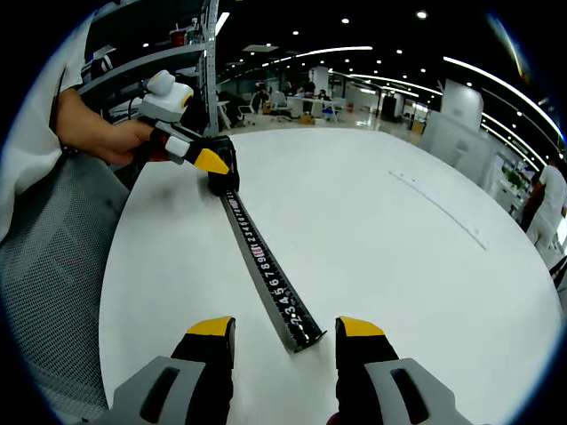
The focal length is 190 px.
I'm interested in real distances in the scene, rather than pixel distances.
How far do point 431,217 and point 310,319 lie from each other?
279 millimetres

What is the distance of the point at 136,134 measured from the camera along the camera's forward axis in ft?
0.620

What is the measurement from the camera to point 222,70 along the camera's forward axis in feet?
13.615

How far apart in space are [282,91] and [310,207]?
5669mm

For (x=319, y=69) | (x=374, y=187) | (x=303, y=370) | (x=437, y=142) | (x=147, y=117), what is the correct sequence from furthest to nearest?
(x=319, y=69)
(x=437, y=142)
(x=374, y=187)
(x=147, y=117)
(x=303, y=370)

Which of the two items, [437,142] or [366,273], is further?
[437,142]

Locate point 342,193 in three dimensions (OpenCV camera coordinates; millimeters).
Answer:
(96, -32, 295)

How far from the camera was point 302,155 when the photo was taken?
1.442 feet

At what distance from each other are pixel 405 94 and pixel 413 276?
6670 millimetres

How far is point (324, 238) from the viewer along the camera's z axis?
8.46 inches

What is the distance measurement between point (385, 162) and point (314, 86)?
556.4 centimetres

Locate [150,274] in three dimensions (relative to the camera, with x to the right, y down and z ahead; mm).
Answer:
(-148, 66, 163)

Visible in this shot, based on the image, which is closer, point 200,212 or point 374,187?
point 200,212

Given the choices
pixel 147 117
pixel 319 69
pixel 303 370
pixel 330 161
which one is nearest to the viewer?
pixel 303 370

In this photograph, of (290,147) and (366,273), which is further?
(290,147)

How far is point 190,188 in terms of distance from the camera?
315mm

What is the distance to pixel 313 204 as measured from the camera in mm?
269

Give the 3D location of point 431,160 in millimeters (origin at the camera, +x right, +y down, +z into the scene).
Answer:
(558, -209, 533)

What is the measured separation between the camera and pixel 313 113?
4.401 m

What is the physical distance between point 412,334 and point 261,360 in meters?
0.137

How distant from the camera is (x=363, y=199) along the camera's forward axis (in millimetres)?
283

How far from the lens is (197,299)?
5.83 inches

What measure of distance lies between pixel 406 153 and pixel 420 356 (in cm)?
64.2
